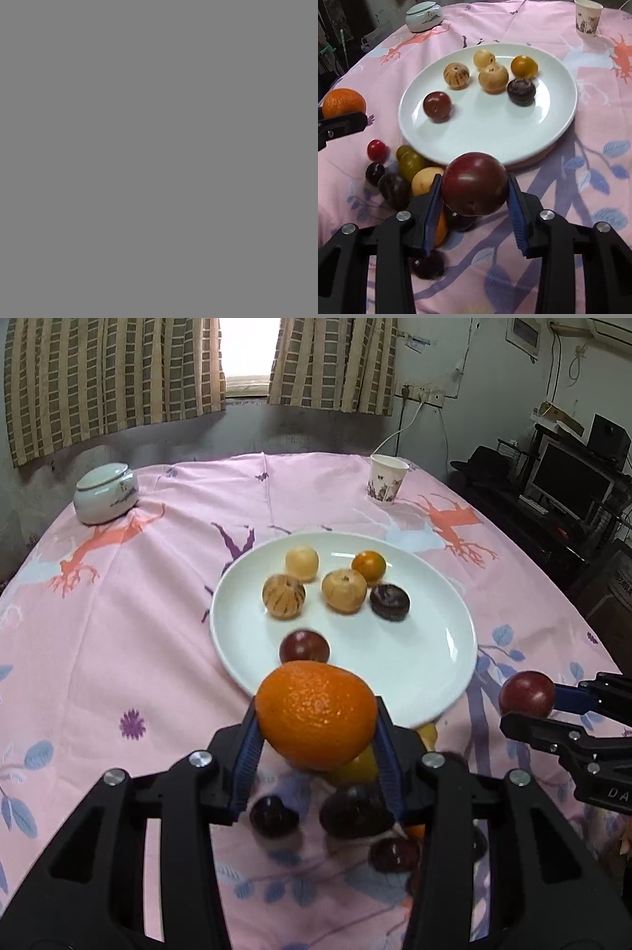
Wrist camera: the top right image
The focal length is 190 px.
Question: Does the width of the dark red plum located at (476, 184) exceed 30 millimeters?
Answer: Yes.

Question: Say which is more distant from the camera: the white plate located at (541, 126) or the dark red plum located at (476, 184).
Answer: white plate

